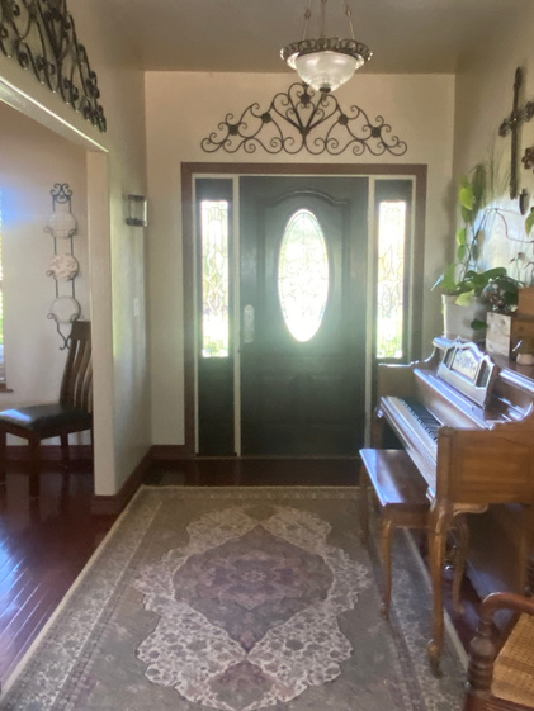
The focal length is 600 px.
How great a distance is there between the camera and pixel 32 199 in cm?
428

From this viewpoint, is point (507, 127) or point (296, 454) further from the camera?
point (296, 454)

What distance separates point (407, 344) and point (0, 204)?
10.2 feet

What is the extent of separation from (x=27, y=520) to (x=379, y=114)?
3503 millimetres

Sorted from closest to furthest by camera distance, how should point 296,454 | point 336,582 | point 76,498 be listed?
point 336,582 → point 76,498 → point 296,454

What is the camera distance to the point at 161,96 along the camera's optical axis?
4.22m

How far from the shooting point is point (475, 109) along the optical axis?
145 inches

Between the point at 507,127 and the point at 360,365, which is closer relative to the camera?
the point at 507,127

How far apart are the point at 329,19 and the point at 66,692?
133 inches

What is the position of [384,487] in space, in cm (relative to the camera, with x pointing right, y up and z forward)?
(50, -56, 255)

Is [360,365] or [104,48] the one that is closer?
[104,48]

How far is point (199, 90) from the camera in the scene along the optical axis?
4204 millimetres

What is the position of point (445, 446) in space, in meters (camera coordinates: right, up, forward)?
(0.61, -0.31, 2.02)

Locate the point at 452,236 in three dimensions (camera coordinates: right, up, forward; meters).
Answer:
(1.33, 0.86, 4.23)

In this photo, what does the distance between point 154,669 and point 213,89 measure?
11.9 feet

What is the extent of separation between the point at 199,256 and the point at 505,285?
93.9 inches

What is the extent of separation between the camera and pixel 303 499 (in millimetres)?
3748

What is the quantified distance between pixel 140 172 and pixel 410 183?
191 cm

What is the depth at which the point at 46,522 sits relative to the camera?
349 centimetres

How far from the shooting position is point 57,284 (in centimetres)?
436

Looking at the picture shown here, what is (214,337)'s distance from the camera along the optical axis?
176 inches

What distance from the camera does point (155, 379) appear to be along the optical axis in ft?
14.7

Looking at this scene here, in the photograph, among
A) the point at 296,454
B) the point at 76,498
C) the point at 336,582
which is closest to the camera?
the point at 336,582
